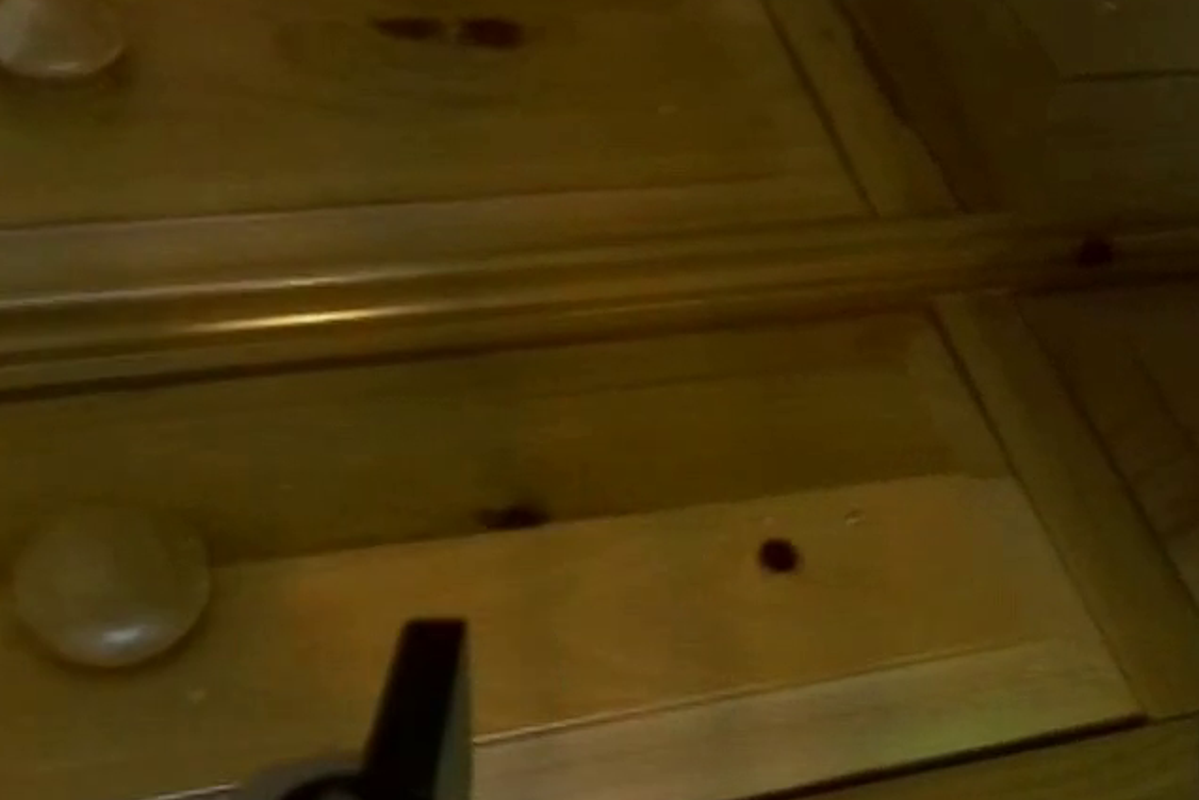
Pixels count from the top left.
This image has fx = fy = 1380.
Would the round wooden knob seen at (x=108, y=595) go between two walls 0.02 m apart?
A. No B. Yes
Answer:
A.
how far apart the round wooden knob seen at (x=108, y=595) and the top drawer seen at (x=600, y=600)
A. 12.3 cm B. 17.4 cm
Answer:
A.
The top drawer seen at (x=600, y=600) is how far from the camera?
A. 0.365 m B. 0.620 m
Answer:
A.
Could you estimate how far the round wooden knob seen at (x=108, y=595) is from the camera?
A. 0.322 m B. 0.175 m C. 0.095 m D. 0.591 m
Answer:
A.
